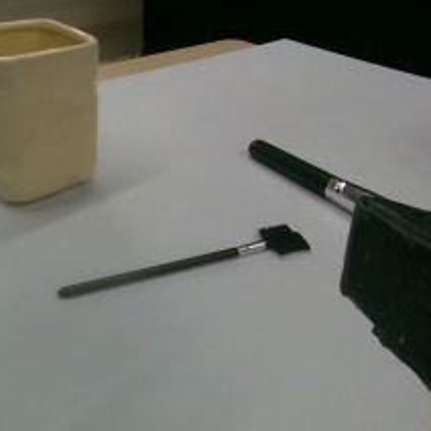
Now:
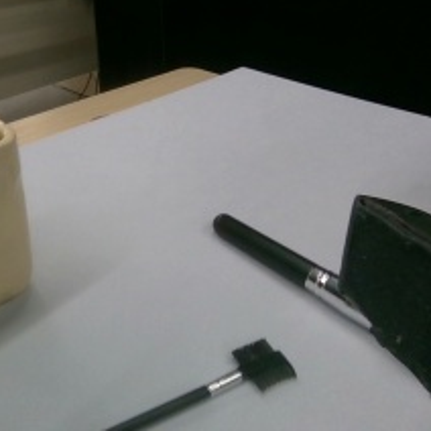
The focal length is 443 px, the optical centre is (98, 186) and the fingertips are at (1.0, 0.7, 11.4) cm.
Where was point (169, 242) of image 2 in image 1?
[209, 159]
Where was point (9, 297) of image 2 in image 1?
[78, 183]
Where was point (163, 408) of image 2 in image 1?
[202, 257]
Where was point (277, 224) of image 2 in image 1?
[304, 153]
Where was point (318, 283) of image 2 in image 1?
[335, 190]
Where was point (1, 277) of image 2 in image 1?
[73, 162]
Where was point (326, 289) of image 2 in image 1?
[342, 194]
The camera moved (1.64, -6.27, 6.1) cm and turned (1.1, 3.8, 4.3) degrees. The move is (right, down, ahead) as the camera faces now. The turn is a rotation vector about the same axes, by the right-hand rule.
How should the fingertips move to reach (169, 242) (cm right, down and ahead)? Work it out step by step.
Same point in image 1: (209, 159)
Lens distortion: small
Corrected for the turn = (209, 159) rotated by (-1.1, -3.8, -4.3) degrees = (176, 161)
Shift in y = 161 - 242 = -81 px
Pixels from centre = 161 - 186 = -25 px
Depth = (focal length × move down - pixels from centre × move ahead) / shift = (443 × (-6.27) - (-25) × 6.1) / (-81) = (-2777.61 - (-152.5)) / (-81) = -2625.11 / (-81) = 32.4 cm
Right of the camera = (x - centre x) × depth / focal length = (169 - 98) × 32.4 / 443 = 5.2 cm
Down from the camera = (y - centre y) × depth / focal length = (242 - 186) × 32.4 / 443 = 4.1 cm
Offset = (right, down, depth) - fingertips = (5.2, 4.1, 32.4) - (1.0, 0.7, 11.4) = (4.2, 3.4, 21.0) cm
If I closed now, would that point be between the fingertips? no
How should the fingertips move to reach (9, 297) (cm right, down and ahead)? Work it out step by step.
Same point in image 1: (78, 183)
Lens distortion: small
Corrected for the turn = (78, 183) rotated by (-1.1, -3.8, -4.3) degrees = (49, 194)
Shift in y = 194 - 297 = -103 px
Pixels from centre = 194 - 186 = 8 px
Depth = (focal length × move down - pixels from centre × move ahead) / shift = (443 × (-6.27) - 8 × 6.1) / (-103) = (-2777.61 - 48.8) / (-103) = -2826.41 / (-103) = 27.4 cm
Right of the camera = (x - centre x) × depth / focal length = (9 - 98) × 27.4 / 443 = -5.5 cm
Down from the camera = (y - centre y) × depth / focal length = (297 - 186) × 27.4 / 443 = 6.9 cm
Offset = (right, down, depth) - fingertips = (-5.5, 6.9, 27.4) - (1.0, 0.7, 11.4) = (-6.5, 6.2, 16.0) cm
If I closed now, would that point be between the fingertips? no
